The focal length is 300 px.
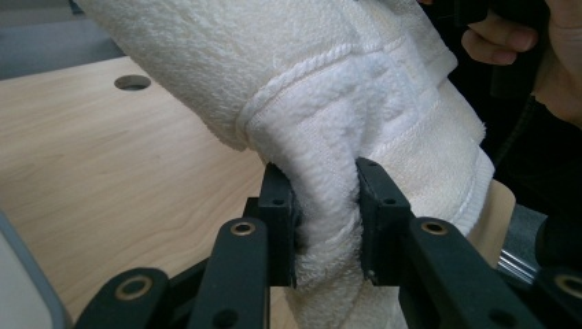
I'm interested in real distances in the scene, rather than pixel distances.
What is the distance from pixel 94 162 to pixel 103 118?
0.082 metres

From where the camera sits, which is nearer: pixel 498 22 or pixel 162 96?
pixel 498 22

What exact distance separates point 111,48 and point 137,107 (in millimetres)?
1673

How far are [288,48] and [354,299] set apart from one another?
7.8cm

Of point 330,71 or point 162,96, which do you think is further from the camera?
point 162,96

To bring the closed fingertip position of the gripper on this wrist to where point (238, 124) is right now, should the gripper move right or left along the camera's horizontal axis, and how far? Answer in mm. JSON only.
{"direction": "left", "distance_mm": 25}

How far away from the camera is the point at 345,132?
92 millimetres

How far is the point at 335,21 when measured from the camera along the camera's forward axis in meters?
0.096

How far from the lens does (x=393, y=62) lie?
135mm

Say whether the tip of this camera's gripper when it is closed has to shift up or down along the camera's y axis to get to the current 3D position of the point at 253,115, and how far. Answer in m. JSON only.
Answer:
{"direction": "up", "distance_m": 0.021}

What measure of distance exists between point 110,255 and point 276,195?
9.13 inches

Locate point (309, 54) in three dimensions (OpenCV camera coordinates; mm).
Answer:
(5, -32, 87)

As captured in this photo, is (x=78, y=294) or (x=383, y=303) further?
(x=78, y=294)

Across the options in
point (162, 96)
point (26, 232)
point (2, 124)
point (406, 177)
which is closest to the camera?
point (406, 177)

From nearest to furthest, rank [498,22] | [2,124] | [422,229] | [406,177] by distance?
[422,229], [406,177], [498,22], [2,124]

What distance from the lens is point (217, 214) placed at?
0.966 ft

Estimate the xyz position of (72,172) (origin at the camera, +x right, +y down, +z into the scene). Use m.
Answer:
(-0.224, 0.007, 0.303)

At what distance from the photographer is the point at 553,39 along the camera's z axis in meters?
0.172

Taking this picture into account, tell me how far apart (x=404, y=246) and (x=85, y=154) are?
35.6cm

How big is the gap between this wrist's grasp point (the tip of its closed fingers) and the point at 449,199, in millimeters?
62

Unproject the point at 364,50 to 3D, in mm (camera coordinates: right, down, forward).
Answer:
(29, -45, 116)

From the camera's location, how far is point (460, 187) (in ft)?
0.455

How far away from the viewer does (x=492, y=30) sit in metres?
0.185

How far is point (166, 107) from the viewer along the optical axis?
0.410 m

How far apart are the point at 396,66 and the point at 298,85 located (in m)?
0.075

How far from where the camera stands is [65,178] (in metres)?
0.295

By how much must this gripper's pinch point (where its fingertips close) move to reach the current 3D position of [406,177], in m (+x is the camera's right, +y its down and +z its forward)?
(0.038, -0.002, 0.009)
